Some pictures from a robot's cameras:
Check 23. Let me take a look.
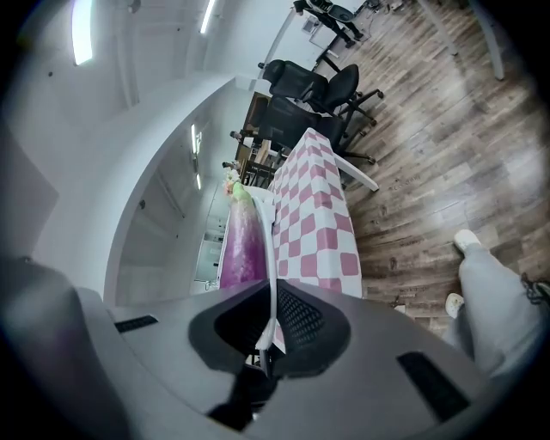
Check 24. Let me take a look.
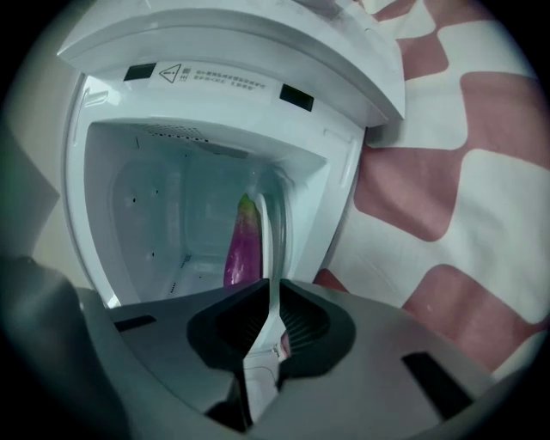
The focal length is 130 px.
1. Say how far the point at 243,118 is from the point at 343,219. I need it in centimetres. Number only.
12.2
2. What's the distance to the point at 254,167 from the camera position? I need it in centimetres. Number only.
29.5
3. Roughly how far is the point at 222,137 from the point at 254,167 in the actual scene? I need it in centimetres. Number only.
21.3
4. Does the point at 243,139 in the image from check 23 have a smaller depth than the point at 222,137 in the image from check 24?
no
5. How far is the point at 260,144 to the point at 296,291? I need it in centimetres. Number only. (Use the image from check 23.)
283.8
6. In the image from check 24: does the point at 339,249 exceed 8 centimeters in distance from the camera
yes
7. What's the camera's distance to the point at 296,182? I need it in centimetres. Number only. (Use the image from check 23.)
60.8
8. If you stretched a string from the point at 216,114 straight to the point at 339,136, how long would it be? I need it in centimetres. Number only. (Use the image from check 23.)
501.2
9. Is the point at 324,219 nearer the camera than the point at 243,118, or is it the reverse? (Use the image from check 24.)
point at 243,118
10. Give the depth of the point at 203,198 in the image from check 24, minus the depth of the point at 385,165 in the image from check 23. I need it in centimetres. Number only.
-55.1
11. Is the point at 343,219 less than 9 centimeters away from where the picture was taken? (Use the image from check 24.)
no
